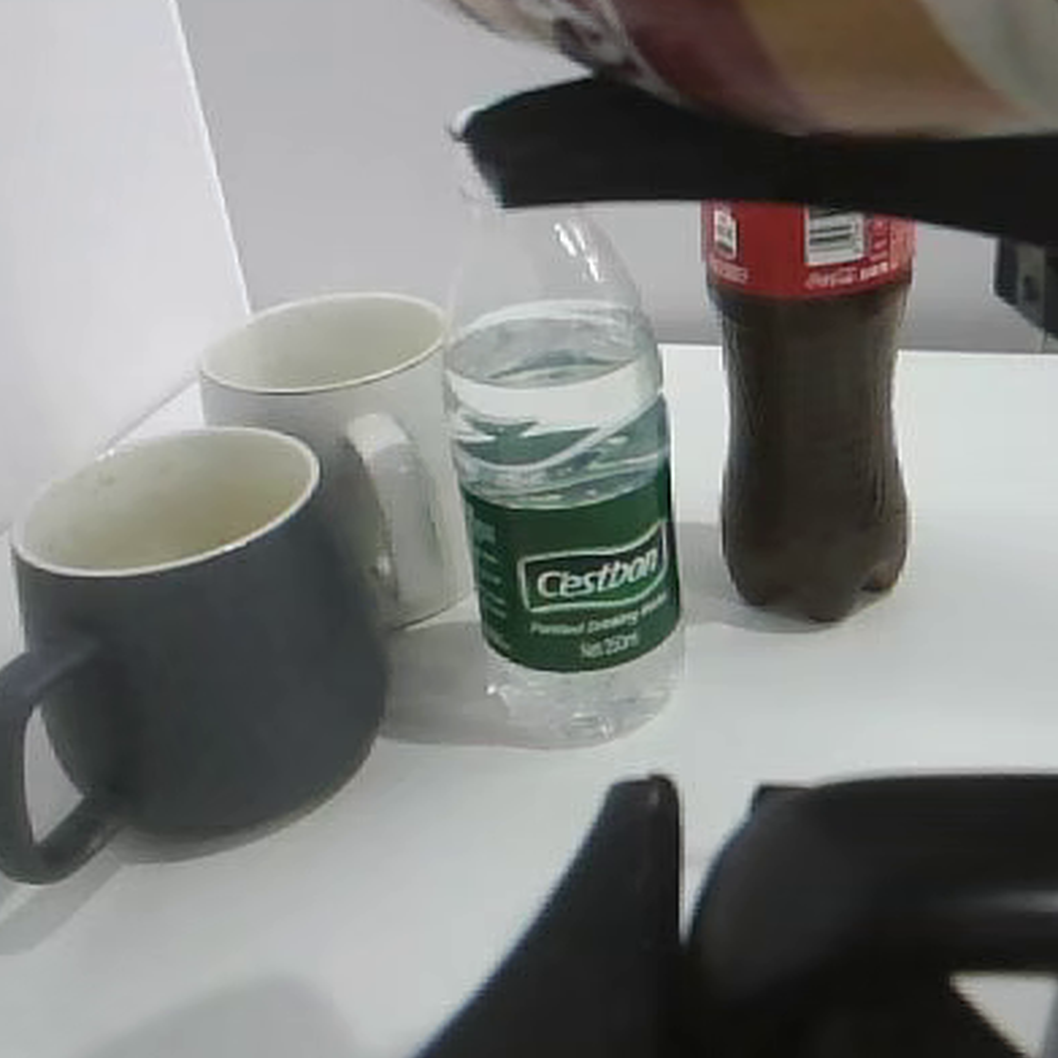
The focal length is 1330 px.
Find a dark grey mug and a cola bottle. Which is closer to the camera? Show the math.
Dark grey mug: pixel (196, 637), depth ≈ 32.9 cm
Cola bottle: pixel (810, 401), depth ≈ 39.7 cm
Depths: 32.9 < 39.7
Closer: dark grey mug
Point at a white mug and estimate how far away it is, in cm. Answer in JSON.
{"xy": [339, 418], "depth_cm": 40.7}
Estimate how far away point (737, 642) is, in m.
0.42
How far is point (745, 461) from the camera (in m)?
0.42
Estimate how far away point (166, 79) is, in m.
0.62
